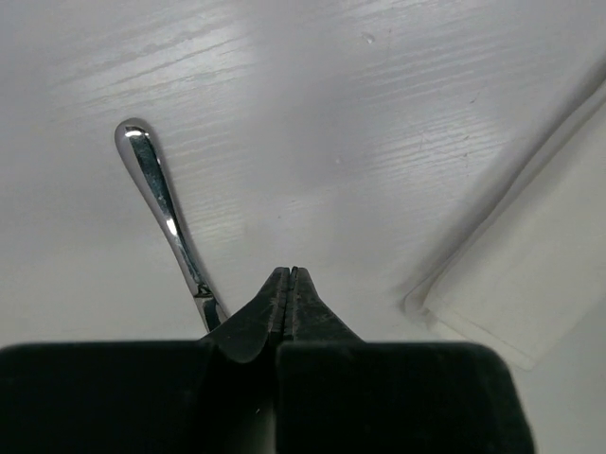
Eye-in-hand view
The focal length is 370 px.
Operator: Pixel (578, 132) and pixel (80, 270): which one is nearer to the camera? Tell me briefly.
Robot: Looking at pixel (578, 132) and pixel (80, 270), what sits nearer the lens is pixel (578, 132).
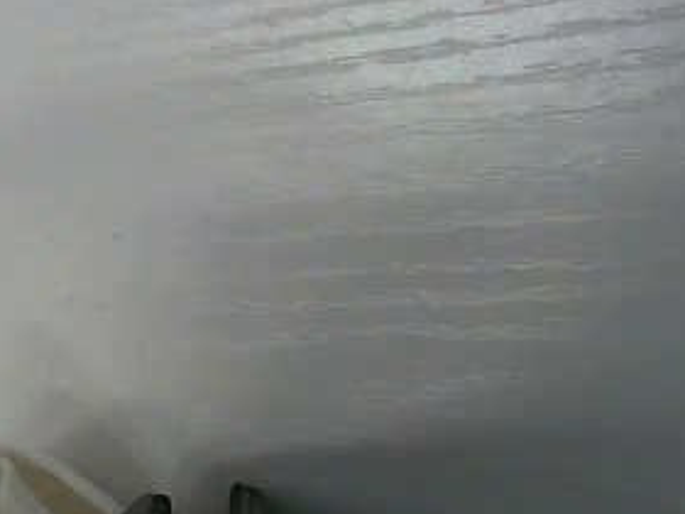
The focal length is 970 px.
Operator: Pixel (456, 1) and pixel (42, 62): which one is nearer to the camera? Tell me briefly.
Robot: Looking at pixel (456, 1) and pixel (42, 62), what sits nearer the lens is pixel (456, 1).
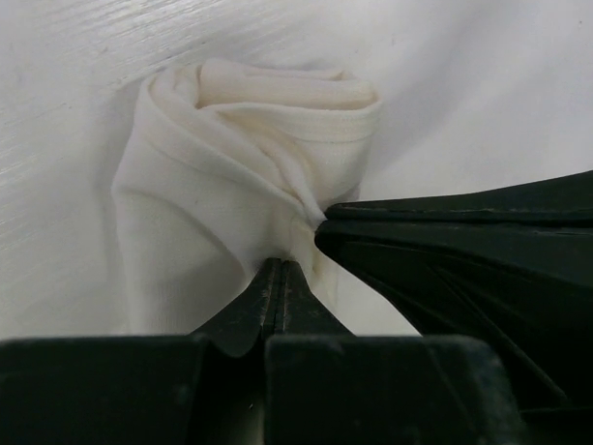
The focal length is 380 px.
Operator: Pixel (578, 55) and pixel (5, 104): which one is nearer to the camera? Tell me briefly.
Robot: Looking at pixel (578, 55) and pixel (5, 104), what sits nearer the lens is pixel (5, 104).
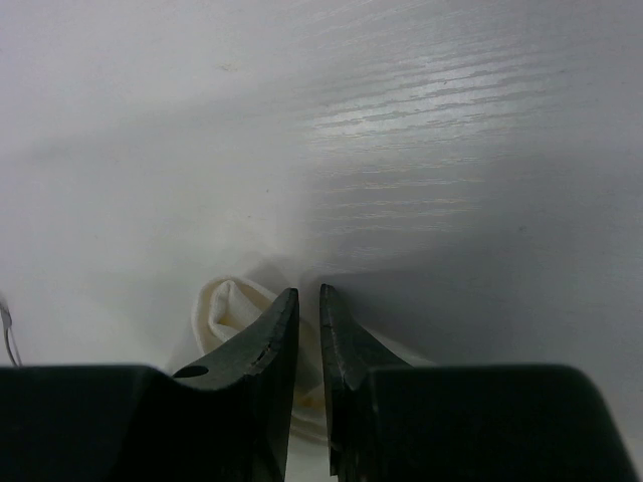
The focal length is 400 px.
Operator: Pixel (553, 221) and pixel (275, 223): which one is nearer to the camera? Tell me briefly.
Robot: Looking at pixel (553, 221) and pixel (275, 223), what sits nearer the lens is pixel (553, 221).
